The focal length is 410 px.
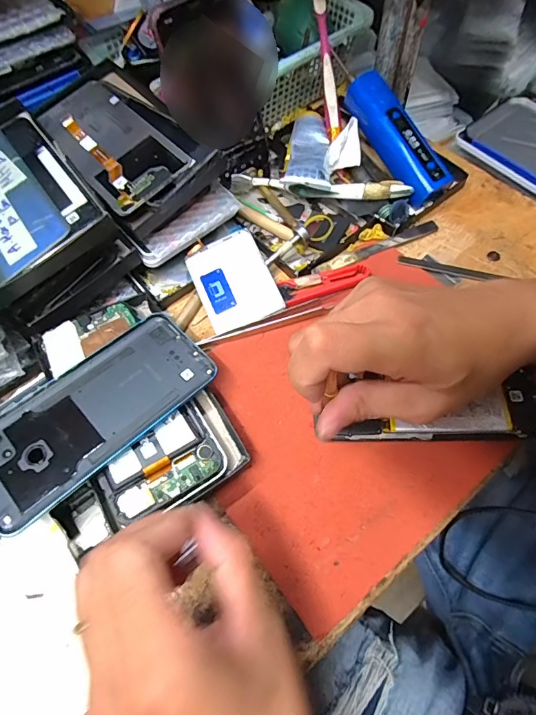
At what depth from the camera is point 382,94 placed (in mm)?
377

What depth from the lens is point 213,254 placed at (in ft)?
1.17

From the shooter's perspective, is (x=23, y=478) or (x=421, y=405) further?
(x=23, y=478)

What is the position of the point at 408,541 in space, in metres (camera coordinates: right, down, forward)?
(0.091, 0.119, 0.267)

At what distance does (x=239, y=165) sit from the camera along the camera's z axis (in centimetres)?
42.4

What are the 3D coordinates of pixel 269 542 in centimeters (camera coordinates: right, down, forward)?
(0.1, 12.2, 27.1)

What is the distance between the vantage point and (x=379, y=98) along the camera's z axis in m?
0.38

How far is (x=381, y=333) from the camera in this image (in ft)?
0.64

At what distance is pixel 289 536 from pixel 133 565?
141 mm

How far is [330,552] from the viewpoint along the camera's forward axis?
10.49 inches

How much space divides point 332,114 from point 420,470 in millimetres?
344

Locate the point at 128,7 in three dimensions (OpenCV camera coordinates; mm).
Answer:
(-145, -365, 429)

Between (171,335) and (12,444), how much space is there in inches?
4.97

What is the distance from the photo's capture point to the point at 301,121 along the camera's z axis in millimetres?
408

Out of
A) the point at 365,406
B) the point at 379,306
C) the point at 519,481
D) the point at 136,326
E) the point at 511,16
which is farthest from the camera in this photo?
the point at 511,16

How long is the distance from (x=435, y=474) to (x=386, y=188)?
9.93 inches

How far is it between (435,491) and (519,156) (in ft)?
1.21

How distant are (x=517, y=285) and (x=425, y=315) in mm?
85

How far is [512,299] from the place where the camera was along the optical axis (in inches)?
9.30

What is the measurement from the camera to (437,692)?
1.007ft

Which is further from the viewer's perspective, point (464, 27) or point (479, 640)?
point (464, 27)

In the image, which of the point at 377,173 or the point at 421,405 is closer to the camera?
the point at 421,405

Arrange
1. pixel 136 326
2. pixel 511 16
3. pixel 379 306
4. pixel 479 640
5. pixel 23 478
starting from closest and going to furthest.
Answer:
1. pixel 379 306
2. pixel 23 478
3. pixel 136 326
4. pixel 479 640
5. pixel 511 16
